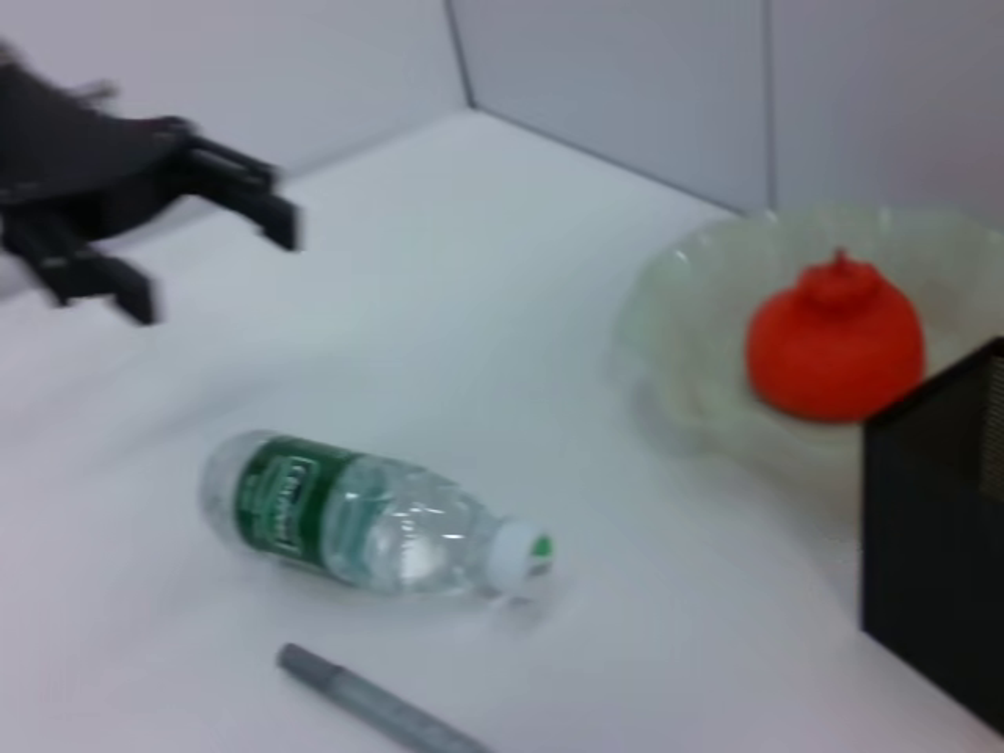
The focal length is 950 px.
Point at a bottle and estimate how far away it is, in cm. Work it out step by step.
Location: (367, 518)
Edge pixels: (360, 589), (392, 458)
Size in the image = √((392 - 360)² + (589 - 458)²) = 135 px
Physical size ≈ 6.1 cm
Depth = focal length · physical size / size in the image = 950 · 6.1 / 135 = 42.9 cm
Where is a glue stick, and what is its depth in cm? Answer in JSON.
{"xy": [377, 709], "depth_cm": 38.7}
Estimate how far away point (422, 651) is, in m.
0.420
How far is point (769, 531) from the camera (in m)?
0.441
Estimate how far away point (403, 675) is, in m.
0.412
